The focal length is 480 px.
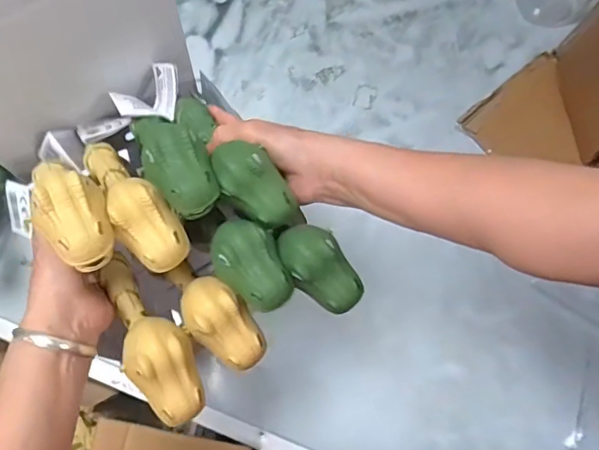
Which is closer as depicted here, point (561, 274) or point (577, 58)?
point (561, 274)

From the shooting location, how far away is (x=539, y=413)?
2.157 ft

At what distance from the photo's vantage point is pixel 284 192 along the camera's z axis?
355 millimetres

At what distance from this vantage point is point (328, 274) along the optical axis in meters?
0.360

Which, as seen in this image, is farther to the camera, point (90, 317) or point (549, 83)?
point (549, 83)

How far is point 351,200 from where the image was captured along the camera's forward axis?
0.368 m

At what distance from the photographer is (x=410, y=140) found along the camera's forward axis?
0.759m

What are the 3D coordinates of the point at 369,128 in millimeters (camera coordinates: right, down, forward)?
(103, -151, 760)

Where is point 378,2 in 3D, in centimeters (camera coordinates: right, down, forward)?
(13.0, -38.0, 82.7)

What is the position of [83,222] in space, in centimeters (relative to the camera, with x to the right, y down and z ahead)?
(-14.1, -0.2, 29.9)

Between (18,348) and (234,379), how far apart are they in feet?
1.267

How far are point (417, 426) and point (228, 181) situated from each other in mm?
458

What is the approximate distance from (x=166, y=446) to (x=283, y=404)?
170 mm

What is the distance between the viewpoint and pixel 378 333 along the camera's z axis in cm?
66.9

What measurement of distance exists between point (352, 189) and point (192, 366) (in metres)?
0.171

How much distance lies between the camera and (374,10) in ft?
2.697

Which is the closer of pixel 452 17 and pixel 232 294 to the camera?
pixel 232 294

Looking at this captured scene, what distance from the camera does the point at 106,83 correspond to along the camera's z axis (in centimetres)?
44.0

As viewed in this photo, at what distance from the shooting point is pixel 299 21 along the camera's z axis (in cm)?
80.8

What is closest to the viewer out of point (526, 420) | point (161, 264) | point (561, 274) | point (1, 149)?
point (561, 274)

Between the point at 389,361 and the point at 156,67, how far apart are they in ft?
1.541

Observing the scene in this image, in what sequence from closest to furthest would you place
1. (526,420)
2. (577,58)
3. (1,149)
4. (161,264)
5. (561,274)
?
(561,274)
(161,264)
(1,149)
(526,420)
(577,58)

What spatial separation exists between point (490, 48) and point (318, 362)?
0.564m
